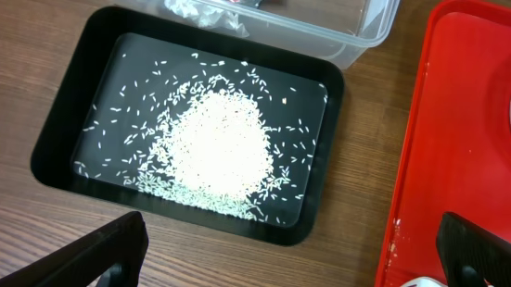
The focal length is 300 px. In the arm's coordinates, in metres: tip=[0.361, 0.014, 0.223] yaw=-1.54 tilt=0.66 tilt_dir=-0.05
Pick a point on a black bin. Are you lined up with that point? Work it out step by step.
Black bin: pixel (54, 139)
Spot straight below the gripper: (279, 195)
Offset right in the picture ≈ -0.228 m
Offset up in the picture ≈ 0.053 m
Picture right, in the arm's axes = (cos(yaw), sin(yaw)) = (cos(-1.54), sin(-1.54)) = (0.031, -1.000)
Picture up, in the arm's axes = (-sin(yaw), cos(yaw)) = (1.000, 0.031)
Move = offset right × picture right + offset up × picture up = -0.228 × (0.031, -1.000) + 0.053 × (1.000, 0.031) = (0.046, 0.230) m
Goal = tip + move = (0.361, 0.014) + (0.046, 0.230) = (0.407, 0.244) m
Distance to move = √(0.046² + 0.230²) = 0.235 m
Lined up (within 0.02 m)? 0.235 ≥ 0.02, so no
